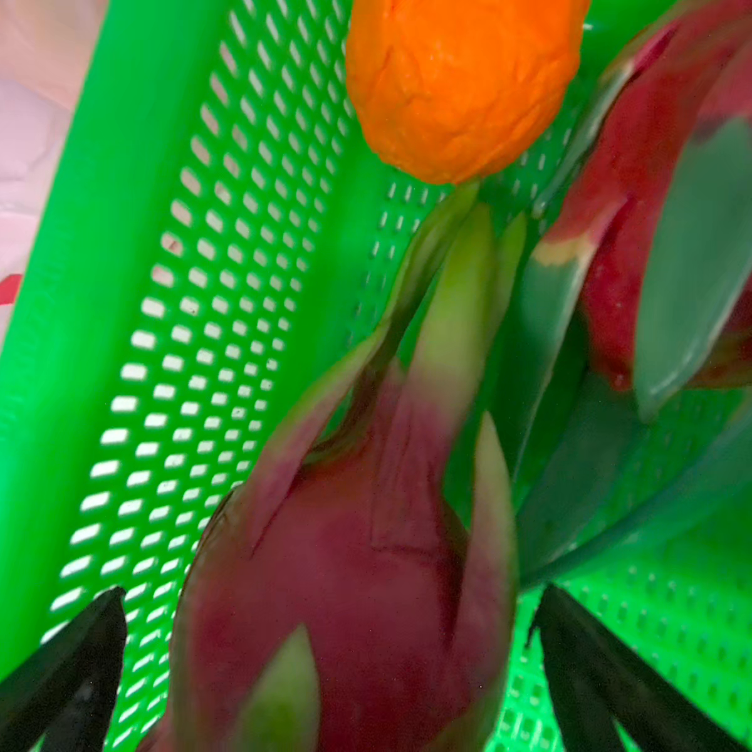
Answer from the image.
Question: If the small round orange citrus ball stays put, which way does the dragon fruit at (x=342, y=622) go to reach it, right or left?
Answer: right

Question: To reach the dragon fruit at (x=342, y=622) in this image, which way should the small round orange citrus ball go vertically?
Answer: down

